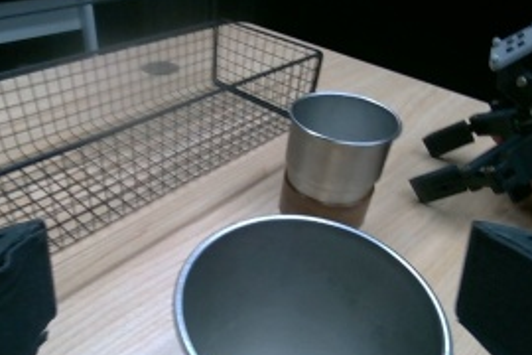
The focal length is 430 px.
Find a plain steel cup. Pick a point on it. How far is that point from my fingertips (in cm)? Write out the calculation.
Where the fingertips would meet: pixel (249, 239), depth ≈ 11.4 cm
Plain steel cup: pixel (312, 330), depth ≈ 19.0 cm
Forward = object depth - fingertip depth = 19.0 - 11.4 = 7.6 cm
Right of the fingertips ≈ 3.5 cm
Down from the fingertips ≈ 4.5 cm
Distance = √(forward² + right² + down²) = √(7.6² + 3.5² + 4.5²) = 9.5 cm
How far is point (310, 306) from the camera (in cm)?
18.6
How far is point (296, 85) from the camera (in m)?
0.540
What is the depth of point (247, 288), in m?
0.182
